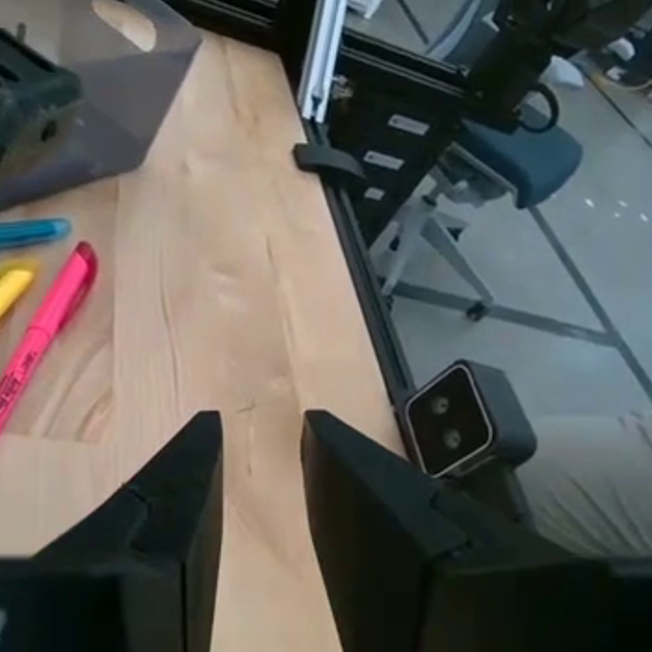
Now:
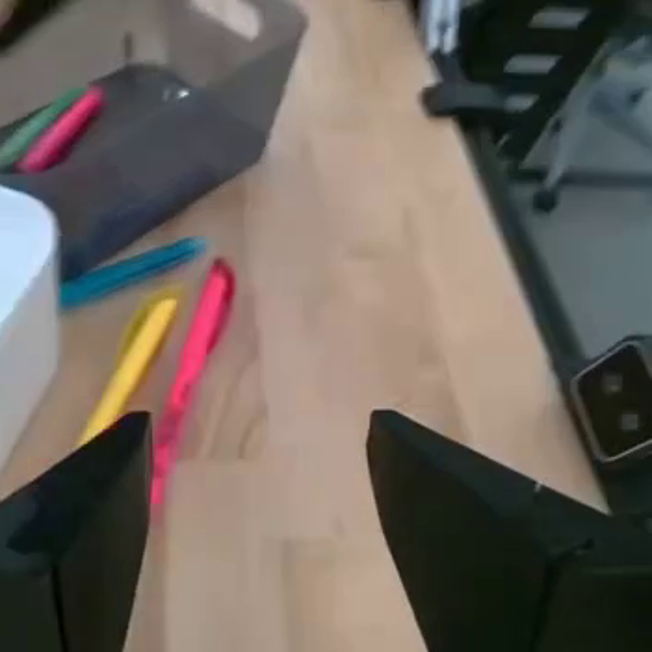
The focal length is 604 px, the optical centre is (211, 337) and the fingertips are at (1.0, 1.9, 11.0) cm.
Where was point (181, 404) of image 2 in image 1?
[21, 374]
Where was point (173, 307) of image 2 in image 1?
[27, 279]
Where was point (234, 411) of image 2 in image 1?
[78, 392]
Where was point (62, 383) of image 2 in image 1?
out of view
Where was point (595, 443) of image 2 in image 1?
[420, 460]
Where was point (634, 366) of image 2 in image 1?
[461, 388]
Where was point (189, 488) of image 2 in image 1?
[16, 462]
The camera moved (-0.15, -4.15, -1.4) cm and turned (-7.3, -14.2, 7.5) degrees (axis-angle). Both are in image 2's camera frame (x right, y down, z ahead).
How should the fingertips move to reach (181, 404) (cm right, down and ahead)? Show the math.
Match in image 1: (21, 374)
Lens distortion: small
Without the rotation = (21, 374) rotated by (7.3, 14.2, -7.5) degrees = (178, 311)
Parallax in y = 311 − 404 = -93 px
Pixels from centre = 311 − 337 = -26 px
Depth = (focal length × move down − pixels from centre × move ahead) ÷ parallax = (604 × (-4.15) − (-26) × (-1.4)) ÷ (-93) = (-2506.6 − 36.4) ÷ (-93) = -2543 ÷ (-93) = 27.3 cm
Right of the camera = (x − centre x) × depth ÷ focal length = (181 − 211) × 27.3 ÷ 604 = -1.4 cm
Down from the camera = (y − centre y) × depth ÷ focal length = (404 − 337) × 27.3 ÷ 604 = 3.0 cm
From the fingertips = (right, down, depth) − fingertips = (-1.4, 3.0, 27.3) − (1.0, 1.9, 11.0) = (-2.4, 1.1, 16.3) cm
If I closed now, would that point be between the fingertips? no
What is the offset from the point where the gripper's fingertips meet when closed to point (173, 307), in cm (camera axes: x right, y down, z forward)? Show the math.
Match in image 1: (27, 279)
Lens distortion: small
Without the rotation = (27, 279) rotated by (7.3, 14.2, -7.5) degrees = (169, 219)
Parallax in y = 219 − 307 = -88 px
Pixels from centre = 219 − 337 = -118 px
Depth = (focal length × move down − pixels from centre × move ahead) ÷ parallax = (604 × (-4.15) − (-118) × (-1.4)) ÷ (-88) = (-2506.6 − 165.2) ÷ (-88) = -2671.8 ÷ (-88) = 30.4 cm
Right of the camera = (x − centre x) × depth ÷ focal length = (173 − 211) × 30.4 ÷ 604 = -1.9 cm
Down from the camera = (y − centre y) × depth ÷ focal length = (307 − 337) × 30.4 ÷ 604 = -1.5 cm
From the fingertips = (right, down, depth) − fingertips = (-1.9, -1.5, 30.4) − (1.0, 1.9, 11.0) = (-2.9, -3.4, 19.4) cm
If I closed now, would that point be between the fingertips? no
